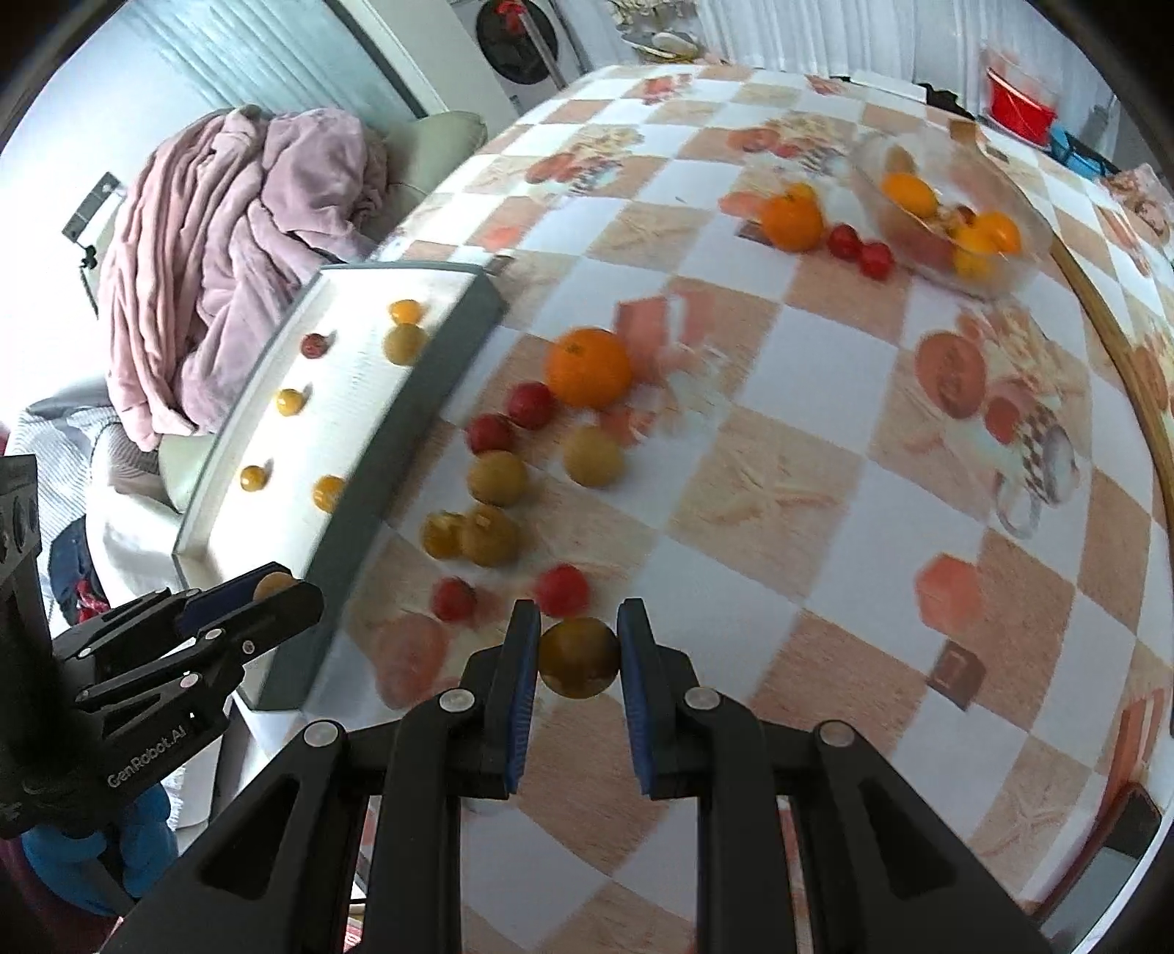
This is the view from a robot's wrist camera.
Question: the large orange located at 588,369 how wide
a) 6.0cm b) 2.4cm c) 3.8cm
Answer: c

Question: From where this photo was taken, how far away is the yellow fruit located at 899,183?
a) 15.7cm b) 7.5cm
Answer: a

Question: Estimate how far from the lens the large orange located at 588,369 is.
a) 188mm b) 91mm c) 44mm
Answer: a

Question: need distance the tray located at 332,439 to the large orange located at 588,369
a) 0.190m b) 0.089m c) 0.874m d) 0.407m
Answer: a

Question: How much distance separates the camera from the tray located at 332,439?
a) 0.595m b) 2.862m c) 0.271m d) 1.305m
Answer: c

